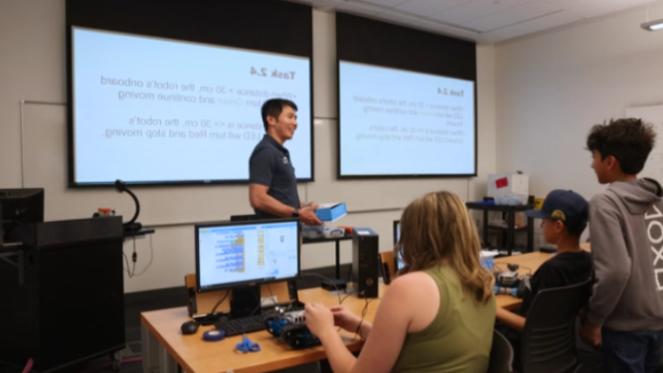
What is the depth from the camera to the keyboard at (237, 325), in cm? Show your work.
Edges: (215, 327), (264, 323)
Physical span across the view ≈ 18.9 cm
Span in the image = sqrt((264 - 215)^2 + (327 - 323)^2) = 49 px
Focal length ≈ 470 px
Depth = focal length * physical span / span in the image = 470 * 18.9 / 49 = 181.3 cm
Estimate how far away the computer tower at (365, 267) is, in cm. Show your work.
Edges: (365, 227), (365, 297)
Physical span across the view ≈ 33.3 cm
Span in the image = 297 - 227 = 70 px
Depth = focal length * physical span / span in the image = 470 * 33.3 / 70 = 223.6 cm
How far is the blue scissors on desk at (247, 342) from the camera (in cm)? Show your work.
Edges: (242, 335), (260, 349)
Physical span across the view ≈ 7.7 cm
Span in the image = sqrt((260 - 242)^2 + (349 - 335)^2) = 23 px
Depth = focal length * physical span / span in the image = 470 * 7.7 / 23 = 157.3 cm
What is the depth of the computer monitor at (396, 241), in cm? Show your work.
Edges: (395, 220), (401, 269)
Physical span across the view ≈ 26.6 cm
Span in the image = sqrt((401 - 395)^2 + (269 - 220)^2) = 49 px
Depth = focal length * physical span / span in the image = 470 * 26.6 / 49 = 255.1 cm
